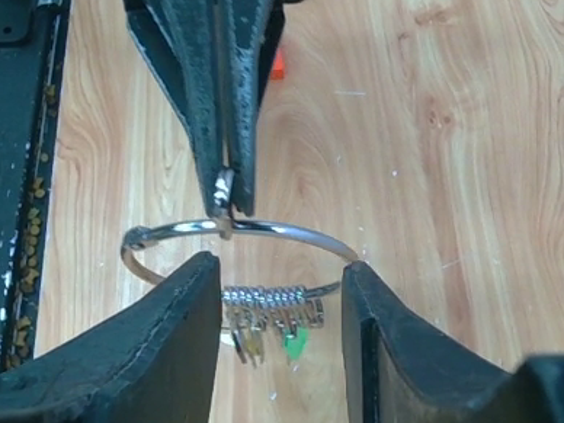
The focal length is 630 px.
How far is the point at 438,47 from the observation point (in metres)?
0.468

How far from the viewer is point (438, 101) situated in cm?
45.0

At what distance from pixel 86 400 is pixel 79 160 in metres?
0.392

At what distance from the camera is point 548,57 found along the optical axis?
1.514 ft

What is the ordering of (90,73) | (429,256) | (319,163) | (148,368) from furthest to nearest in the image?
(90,73)
(319,163)
(429,256)
(148,368)

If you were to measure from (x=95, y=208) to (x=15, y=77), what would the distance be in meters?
0.127

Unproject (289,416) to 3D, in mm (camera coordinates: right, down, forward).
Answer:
(5, 121, 372)

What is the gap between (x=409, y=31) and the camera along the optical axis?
1.556 feet

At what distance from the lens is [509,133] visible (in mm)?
438

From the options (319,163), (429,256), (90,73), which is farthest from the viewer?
(90,73)

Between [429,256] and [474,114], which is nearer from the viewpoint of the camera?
[429,256]

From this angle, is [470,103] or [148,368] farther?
[470,103]

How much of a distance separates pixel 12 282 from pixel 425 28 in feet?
1.139

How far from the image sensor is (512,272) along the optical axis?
0.400 metres

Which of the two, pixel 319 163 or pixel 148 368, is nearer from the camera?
pixel 148 368

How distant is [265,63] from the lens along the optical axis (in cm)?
18.7

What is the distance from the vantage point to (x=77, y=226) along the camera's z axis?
1.385ft

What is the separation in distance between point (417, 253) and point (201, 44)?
28.7 cm

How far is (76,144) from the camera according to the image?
445 mm

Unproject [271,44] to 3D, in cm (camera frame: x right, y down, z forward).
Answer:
(-0.3, -5.2, 19.4)

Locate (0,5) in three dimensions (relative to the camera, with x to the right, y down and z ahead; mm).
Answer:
(-216, -159, 483)

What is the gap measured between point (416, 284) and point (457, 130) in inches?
4.70
